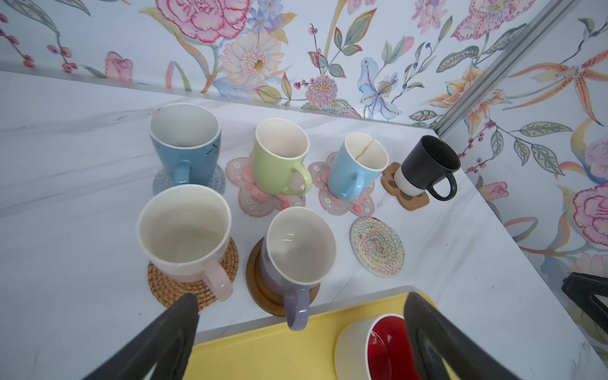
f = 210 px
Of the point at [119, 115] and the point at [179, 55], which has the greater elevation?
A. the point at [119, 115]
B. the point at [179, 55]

B

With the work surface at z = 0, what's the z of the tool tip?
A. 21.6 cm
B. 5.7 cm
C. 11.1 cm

A

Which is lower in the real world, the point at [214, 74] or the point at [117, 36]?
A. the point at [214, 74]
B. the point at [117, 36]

A

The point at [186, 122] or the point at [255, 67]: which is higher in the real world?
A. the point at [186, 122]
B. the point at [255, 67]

A

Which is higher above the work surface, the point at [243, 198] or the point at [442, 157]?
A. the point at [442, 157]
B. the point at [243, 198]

A

